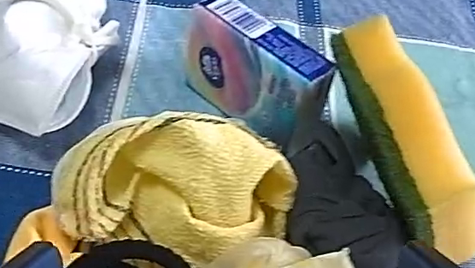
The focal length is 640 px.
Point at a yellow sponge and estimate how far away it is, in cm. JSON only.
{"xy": [431, 184], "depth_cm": 22.9}
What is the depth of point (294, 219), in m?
0.25
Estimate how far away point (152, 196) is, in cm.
24.2
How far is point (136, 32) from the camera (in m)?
0.37
